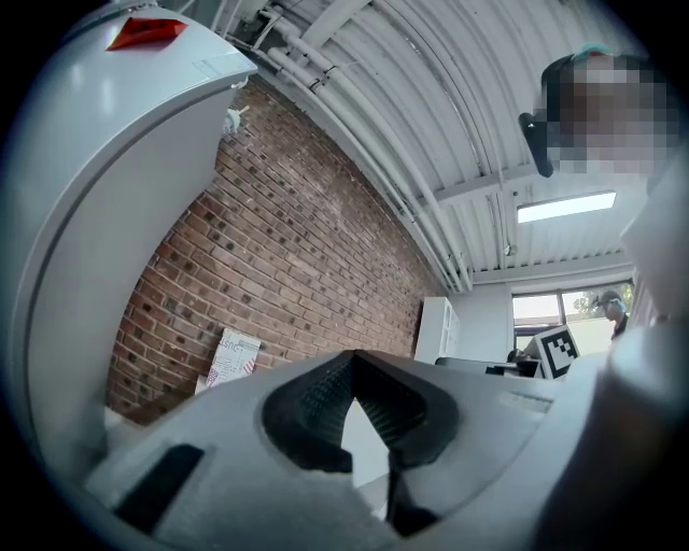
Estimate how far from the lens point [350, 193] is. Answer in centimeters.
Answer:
Its depth is about 123.1 centimeters.
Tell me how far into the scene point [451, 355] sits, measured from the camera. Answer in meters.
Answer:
1.726 meters or so.
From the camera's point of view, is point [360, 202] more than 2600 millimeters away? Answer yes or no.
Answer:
No
